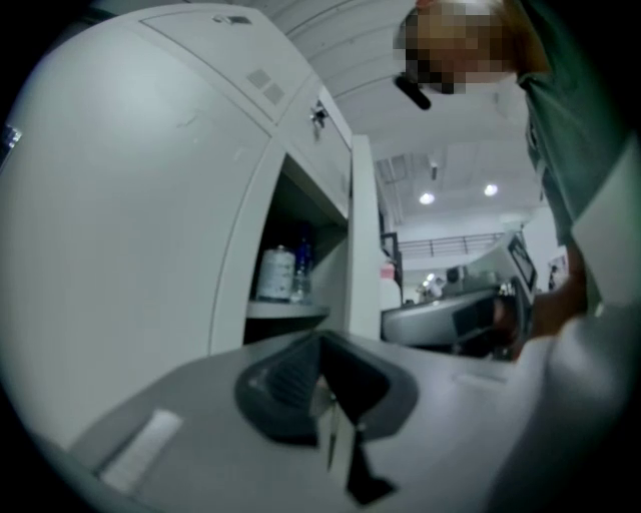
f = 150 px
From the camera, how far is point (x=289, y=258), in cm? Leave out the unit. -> 30.6
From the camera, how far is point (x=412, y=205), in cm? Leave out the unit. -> 560.8
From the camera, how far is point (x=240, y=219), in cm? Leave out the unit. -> 12.8
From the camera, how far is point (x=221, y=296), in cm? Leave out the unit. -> 10.9
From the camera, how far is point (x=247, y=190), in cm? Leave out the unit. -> 13.5
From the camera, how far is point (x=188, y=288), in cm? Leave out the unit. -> 8.7
